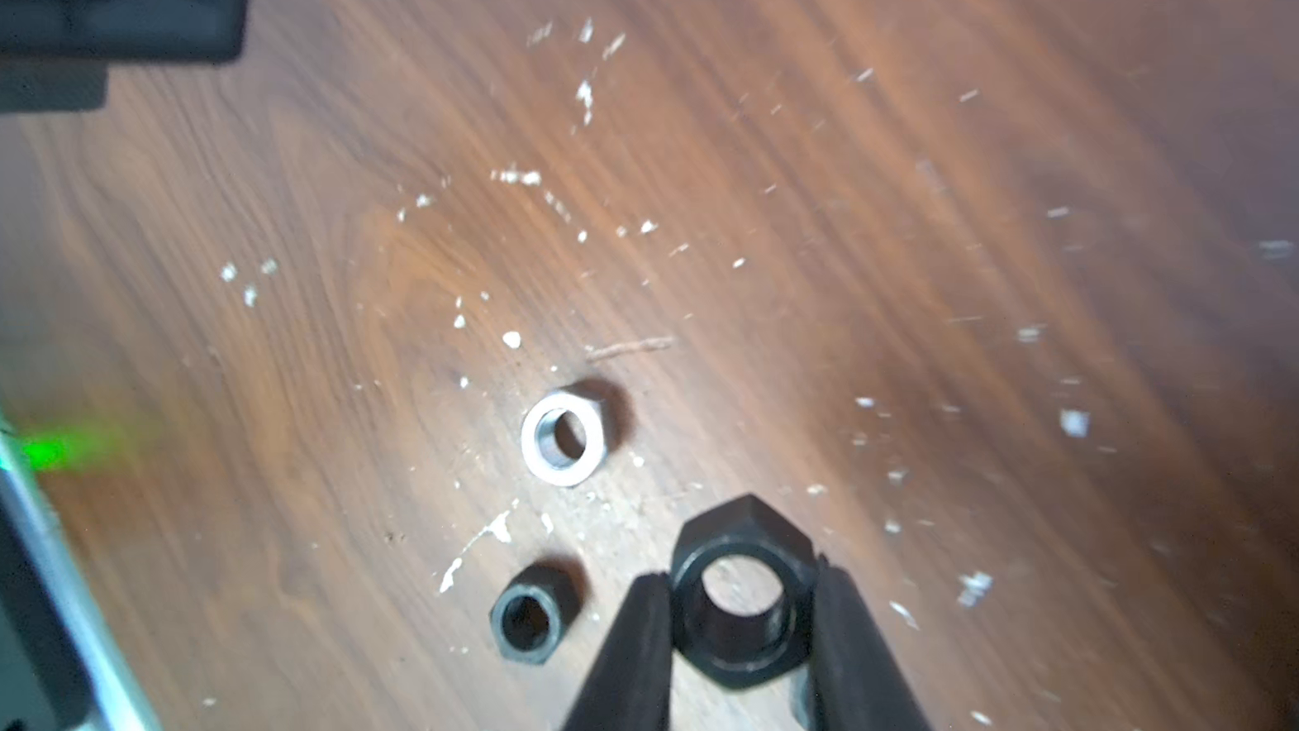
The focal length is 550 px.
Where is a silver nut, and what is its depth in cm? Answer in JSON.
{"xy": [567, 453], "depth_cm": 17.3}
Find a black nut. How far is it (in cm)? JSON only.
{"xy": [743, 652], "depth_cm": 8.8}
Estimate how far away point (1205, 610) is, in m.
0.145
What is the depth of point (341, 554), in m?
0.182
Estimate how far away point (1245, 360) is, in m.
0.150
